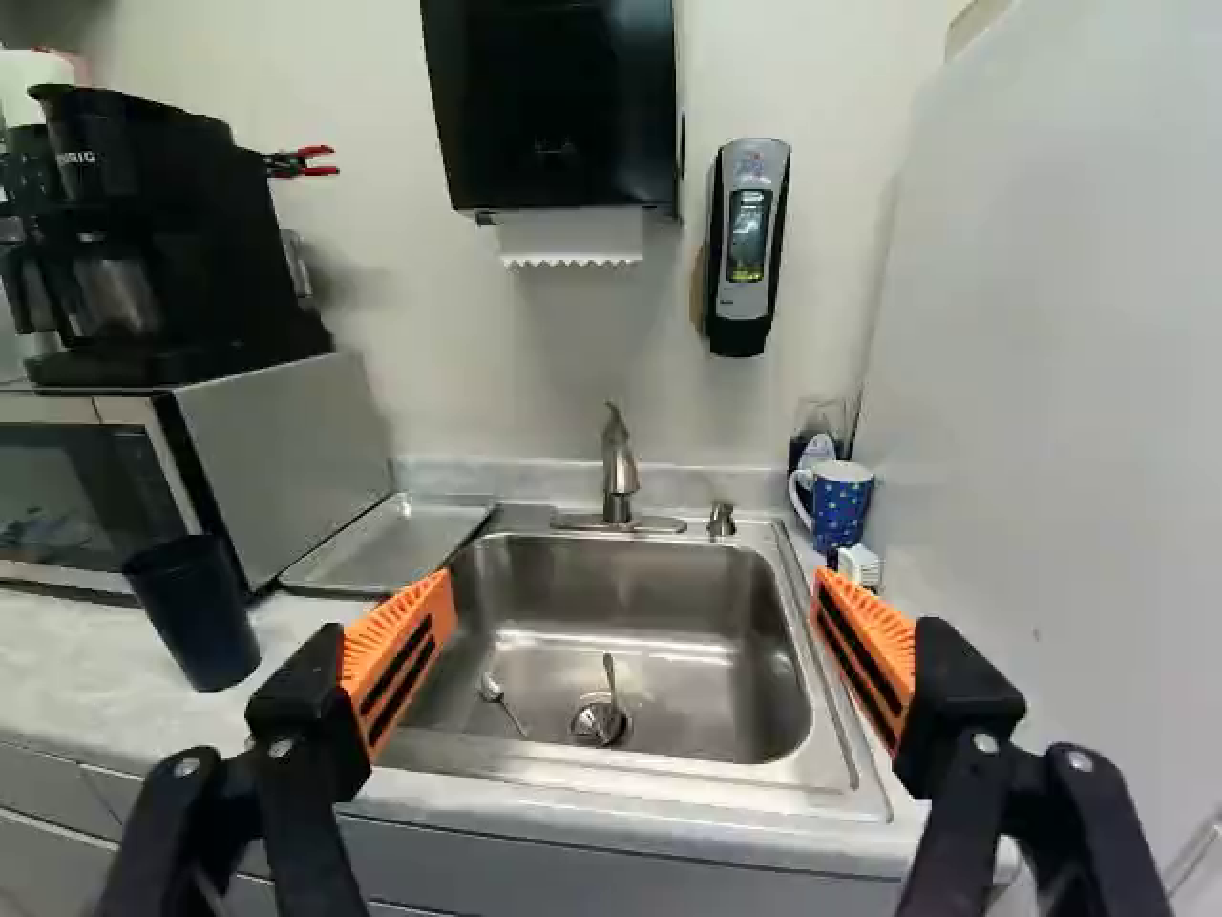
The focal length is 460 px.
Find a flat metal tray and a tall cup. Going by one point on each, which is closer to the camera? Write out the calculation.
Flat metal tray: at (392, 545), depth: about 81.2 cm
Tall cup: at (191, 614), depth: about 48.1 cm
Depths: 48.1 < 81.2
Closer to the camera: tall cup
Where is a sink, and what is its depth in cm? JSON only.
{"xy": [573, 757], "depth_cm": 44.7}
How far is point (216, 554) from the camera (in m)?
0.49
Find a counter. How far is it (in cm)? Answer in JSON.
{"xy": [294, 627], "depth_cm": 61.9}
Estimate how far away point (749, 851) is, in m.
0.38
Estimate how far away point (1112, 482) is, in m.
0.30
